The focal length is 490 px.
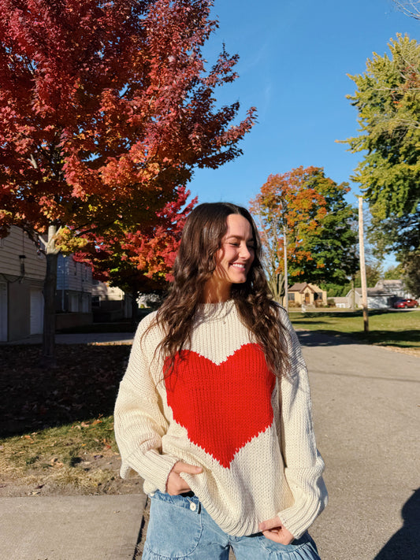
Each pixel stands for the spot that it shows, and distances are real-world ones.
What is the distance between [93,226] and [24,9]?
4.98 meters

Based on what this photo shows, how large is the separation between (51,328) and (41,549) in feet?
26.3

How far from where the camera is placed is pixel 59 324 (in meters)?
25.3

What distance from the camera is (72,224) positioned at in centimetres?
1109

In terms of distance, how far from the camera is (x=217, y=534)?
165cm

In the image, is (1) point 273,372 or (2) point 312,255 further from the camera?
(2) point 312,255

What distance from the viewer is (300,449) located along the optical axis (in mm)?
1669

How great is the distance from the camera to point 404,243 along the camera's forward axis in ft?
86.8

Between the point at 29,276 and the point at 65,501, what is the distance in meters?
17.0

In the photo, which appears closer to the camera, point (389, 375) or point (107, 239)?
point (389, 375)

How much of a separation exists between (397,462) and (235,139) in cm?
681

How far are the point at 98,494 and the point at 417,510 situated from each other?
8.92 ft

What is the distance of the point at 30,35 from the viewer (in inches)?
307

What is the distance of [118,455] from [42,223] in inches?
259

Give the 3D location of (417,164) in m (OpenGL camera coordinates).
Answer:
(8.43, 4.71, -19.80)

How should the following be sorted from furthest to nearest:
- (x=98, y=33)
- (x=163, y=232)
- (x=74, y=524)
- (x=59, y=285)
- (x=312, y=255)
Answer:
(x=312, y=255) > (x=59, y=285) > (x=163, y=232) > (x=98, y=33) > (x=74, y=524)

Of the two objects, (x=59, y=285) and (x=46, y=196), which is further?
(x=59, y=285)

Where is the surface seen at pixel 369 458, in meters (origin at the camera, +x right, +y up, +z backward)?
(1.75, -1.96, -5.32)

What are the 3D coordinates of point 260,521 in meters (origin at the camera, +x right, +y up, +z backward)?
(0.17, -0.79, -1.60)

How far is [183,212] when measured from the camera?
2144 cm

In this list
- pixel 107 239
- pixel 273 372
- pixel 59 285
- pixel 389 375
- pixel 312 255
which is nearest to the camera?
pixel 273 372

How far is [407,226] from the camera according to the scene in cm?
2553

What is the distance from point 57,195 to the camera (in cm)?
995
